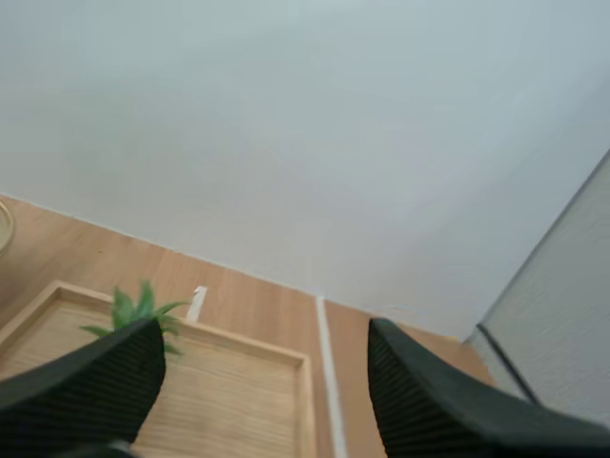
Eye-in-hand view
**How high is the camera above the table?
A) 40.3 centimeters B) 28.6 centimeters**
B

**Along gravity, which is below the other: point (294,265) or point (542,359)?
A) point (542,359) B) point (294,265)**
B

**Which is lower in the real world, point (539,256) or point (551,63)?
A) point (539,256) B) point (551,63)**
A

